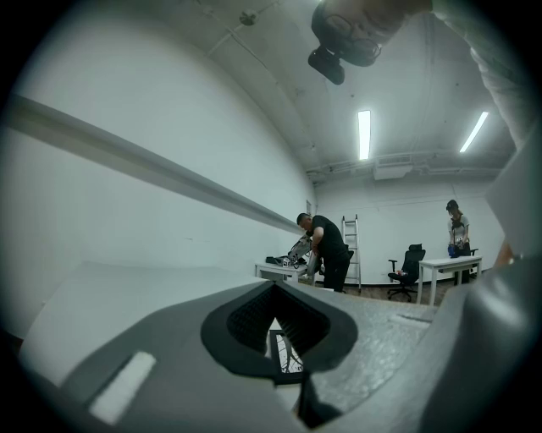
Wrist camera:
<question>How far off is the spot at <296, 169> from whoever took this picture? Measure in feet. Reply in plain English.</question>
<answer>Judging by eye, the spot at <296, 169> is 8.5 ft from the camera.</answer>
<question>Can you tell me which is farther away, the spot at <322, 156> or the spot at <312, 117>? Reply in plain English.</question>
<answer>Of the spot at <322, 156> and the spot at <312, 117>, the more remote from the camera is the spot at <322, 156>.</answer>
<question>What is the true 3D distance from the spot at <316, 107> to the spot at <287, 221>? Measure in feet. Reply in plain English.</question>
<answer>Measured point to point, the spot at <316, 107> and the spot at <287, 221> are 6.6 ft apart.</answer>
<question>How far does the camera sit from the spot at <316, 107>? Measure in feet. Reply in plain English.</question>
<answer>The camera's distance to the spot at <316, 107> comes out to 5.5 ft.</answer>
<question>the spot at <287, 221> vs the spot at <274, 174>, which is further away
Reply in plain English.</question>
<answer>Depth comparison of the spot at <287, 221> and the spot at <274, 174>: the farther is the spot at <287, 221>.</answer>
